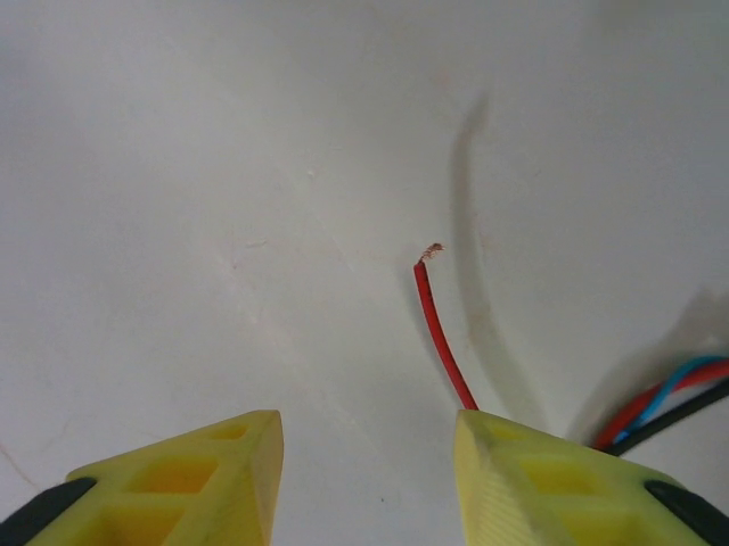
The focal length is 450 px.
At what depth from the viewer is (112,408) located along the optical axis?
15.5 cm

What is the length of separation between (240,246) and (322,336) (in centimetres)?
3.7

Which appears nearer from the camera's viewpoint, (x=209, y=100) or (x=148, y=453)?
(x=148, y=453)

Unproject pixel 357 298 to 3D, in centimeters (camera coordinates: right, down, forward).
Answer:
(-0.1, 0.7, 12.8)

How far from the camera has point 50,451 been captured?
0.164m

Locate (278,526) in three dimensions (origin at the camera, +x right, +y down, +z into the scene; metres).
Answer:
(-0.027, 0.081, 0.141)

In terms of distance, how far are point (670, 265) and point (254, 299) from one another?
0.367 ft

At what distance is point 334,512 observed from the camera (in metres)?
0.136

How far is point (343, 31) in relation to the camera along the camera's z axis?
12.3cm

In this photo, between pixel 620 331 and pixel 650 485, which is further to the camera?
pixel 620 331

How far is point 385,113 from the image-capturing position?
0.122 m

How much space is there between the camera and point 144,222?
5.71 inches

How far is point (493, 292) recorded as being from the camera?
0.119 metres

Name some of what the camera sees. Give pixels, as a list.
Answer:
- bare-tipped red cable (435,332)

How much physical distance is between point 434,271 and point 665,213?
57 millimetres

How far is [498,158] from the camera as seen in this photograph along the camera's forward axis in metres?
0.116

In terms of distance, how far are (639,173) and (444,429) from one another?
8.3 centimetres
